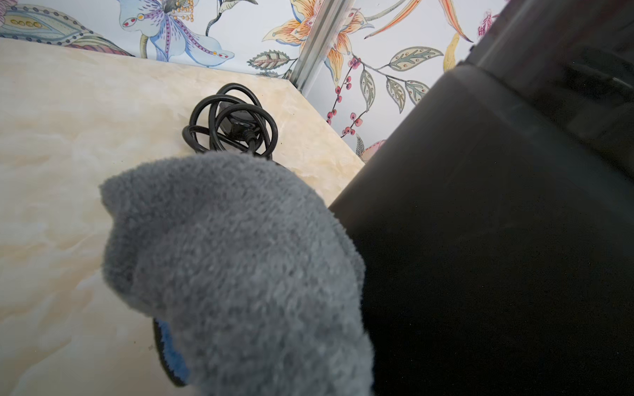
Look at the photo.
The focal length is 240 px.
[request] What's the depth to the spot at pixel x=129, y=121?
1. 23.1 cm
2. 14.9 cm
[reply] 1. 23.1 cm
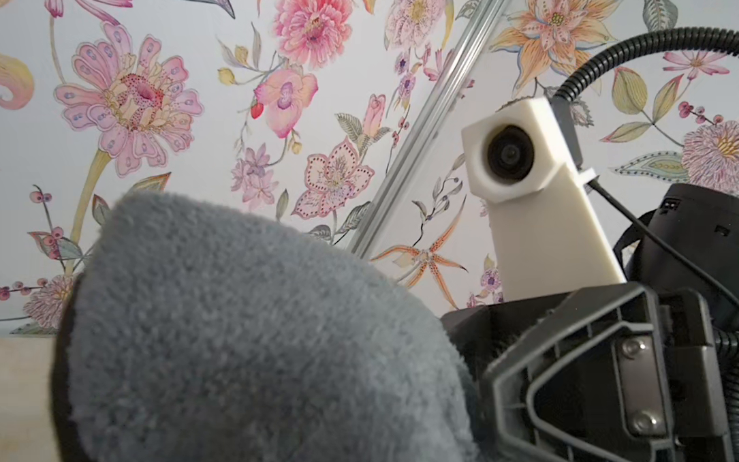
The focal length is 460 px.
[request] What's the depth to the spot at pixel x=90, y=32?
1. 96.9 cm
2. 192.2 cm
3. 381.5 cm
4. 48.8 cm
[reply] 4. 48.8 cm
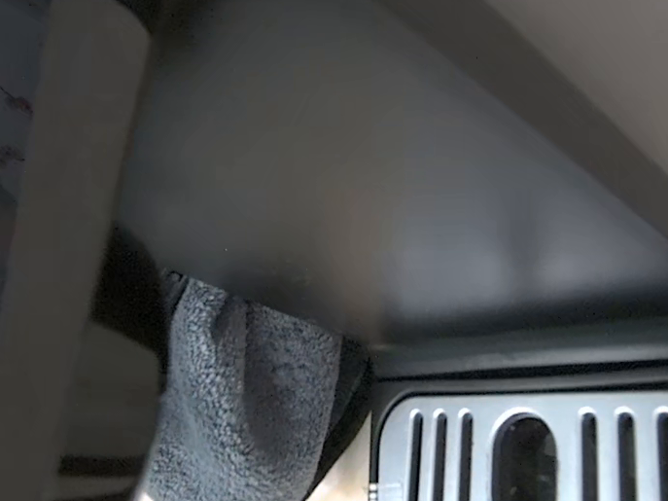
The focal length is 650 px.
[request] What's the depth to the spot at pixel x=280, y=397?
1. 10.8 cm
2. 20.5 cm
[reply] 2. 20.5 cm
